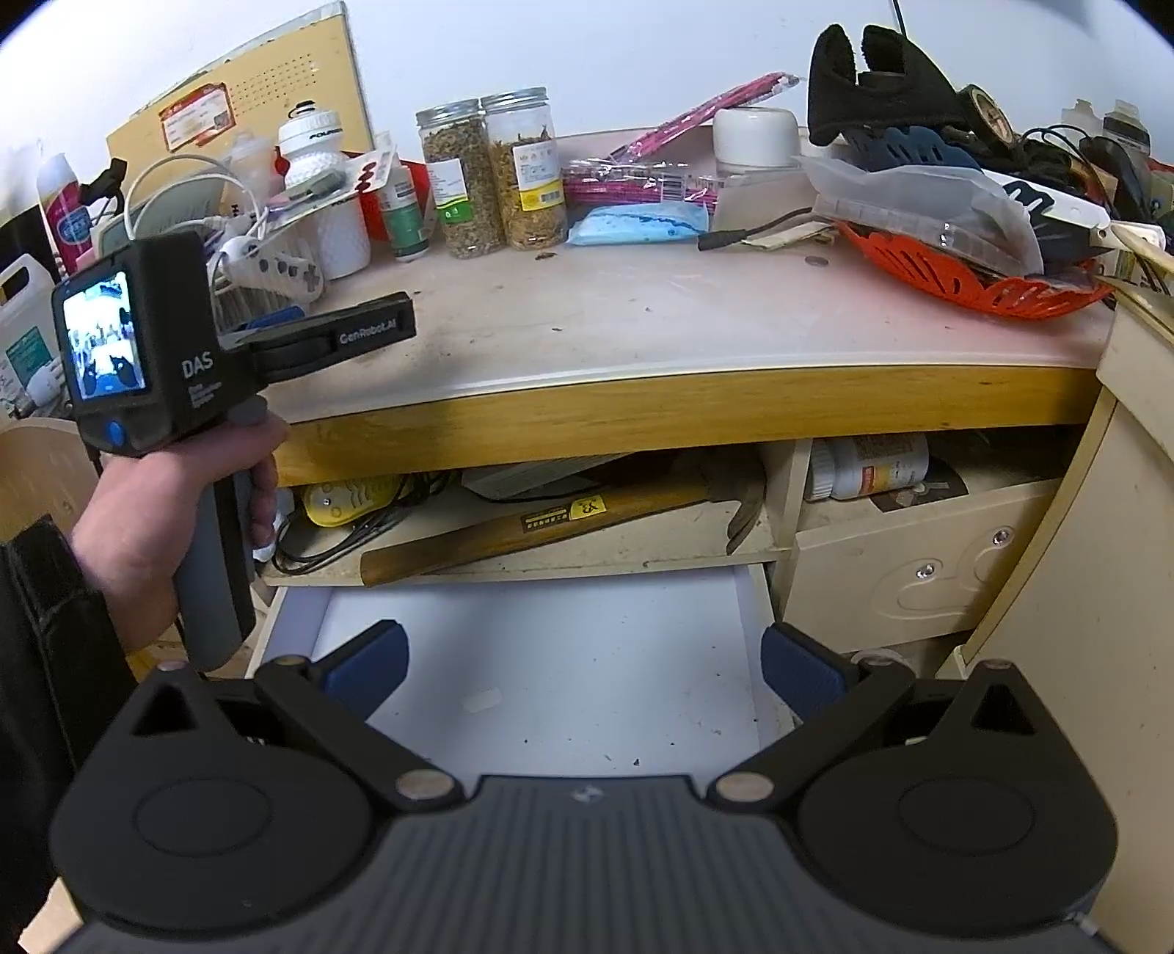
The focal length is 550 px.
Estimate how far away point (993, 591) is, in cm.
38.0
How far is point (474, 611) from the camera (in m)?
0.487
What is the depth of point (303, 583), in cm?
43.2
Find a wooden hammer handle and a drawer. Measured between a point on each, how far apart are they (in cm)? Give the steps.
Wooden hammer handle: at (560, 521), depth ≈ 40.7 cm
Drawer: at (637, 674), depth ≈ 42.4 cm
Gap in the image plane ≈ 13.9 cm
Depth gap = 42.4 − 40.7 = 1.7 cm
Straight-line distance = √(gap in the image plane² + depth gap²) = √(13.9² + 1.7²) = 14.0 cm
